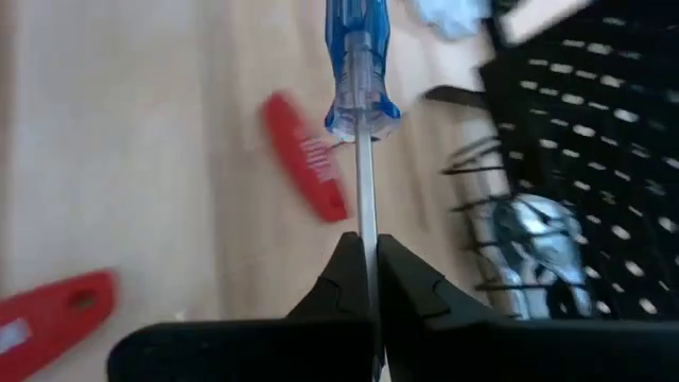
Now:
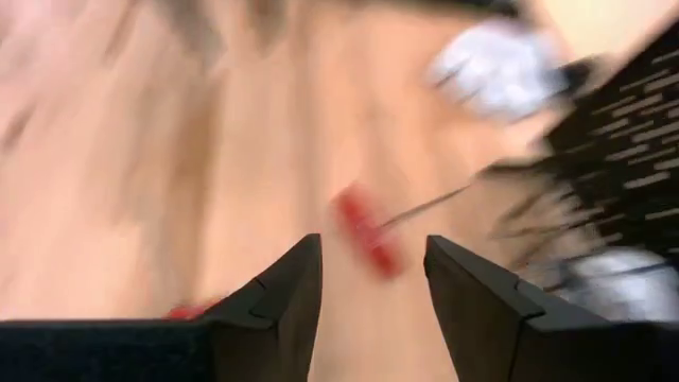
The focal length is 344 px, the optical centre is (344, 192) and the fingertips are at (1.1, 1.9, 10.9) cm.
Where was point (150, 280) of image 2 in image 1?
out of view
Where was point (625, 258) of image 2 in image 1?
[533, 204]
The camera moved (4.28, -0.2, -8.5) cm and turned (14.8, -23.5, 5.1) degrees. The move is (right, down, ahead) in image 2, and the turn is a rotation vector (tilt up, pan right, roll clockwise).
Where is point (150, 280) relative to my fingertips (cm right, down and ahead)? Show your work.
Match in image 1: out of view, so can't triangulate
Estimated depth ≈ 22.0 cm
Right of the camera ≈ -12.6 cm
Down from the camera ≈ 5.7 cm
From the fingertips = (right, down, depth) - fingertips = (-12.6, 5.7, 22.0) - (1.1, 1.9, 10.9) = (-13.7, 3.8, 11.1) cm
Between the fingers? no
